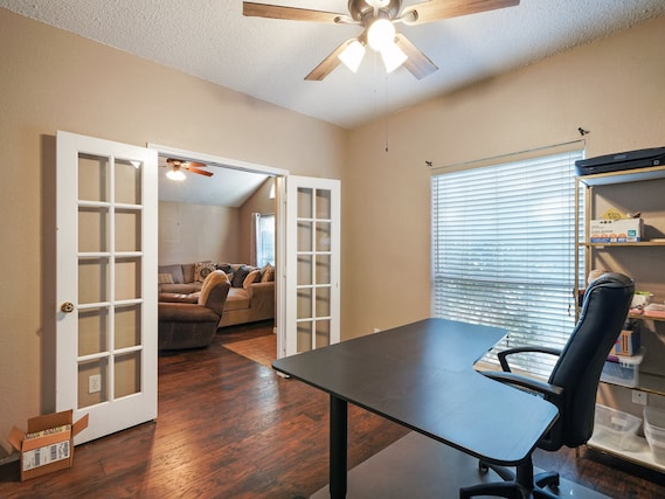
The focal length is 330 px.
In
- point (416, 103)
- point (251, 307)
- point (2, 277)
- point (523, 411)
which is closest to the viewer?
point (523, 411)

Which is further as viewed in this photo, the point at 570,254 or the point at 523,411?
the point at 570,254

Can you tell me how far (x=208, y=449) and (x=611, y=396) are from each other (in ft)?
8.75

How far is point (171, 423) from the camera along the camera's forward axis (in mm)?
2385

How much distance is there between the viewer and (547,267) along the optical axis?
2.56 metres

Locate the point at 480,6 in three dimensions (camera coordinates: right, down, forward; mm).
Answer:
(654, -1076, 1474)

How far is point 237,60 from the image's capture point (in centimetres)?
246

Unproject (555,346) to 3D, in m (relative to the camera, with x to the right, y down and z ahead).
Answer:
(1.67, 0.73, 2.52)

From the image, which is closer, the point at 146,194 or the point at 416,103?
the point at 146,194

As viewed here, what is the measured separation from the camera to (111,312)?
223 centimetres

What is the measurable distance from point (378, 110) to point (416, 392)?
2.94 meters

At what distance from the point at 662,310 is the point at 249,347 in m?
3.87

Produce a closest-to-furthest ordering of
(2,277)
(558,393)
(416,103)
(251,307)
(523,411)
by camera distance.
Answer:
1. (523,411)
2. (558,393)
3. (2,277)
4. (416,103)
5. (251,307)

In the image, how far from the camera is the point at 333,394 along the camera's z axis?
1232mm

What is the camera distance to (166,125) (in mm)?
2544

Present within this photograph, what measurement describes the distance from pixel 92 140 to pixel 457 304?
3146mm

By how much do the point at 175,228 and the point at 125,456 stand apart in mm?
6162

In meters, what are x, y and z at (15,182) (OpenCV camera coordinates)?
(-1.95, -0.41, 1.96)

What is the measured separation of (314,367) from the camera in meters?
1.48

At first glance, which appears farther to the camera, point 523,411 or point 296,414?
point 296,414

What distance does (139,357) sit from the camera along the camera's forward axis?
2401 millimetres

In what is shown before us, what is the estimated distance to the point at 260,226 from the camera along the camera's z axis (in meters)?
7.83

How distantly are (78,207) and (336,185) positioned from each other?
2.29m
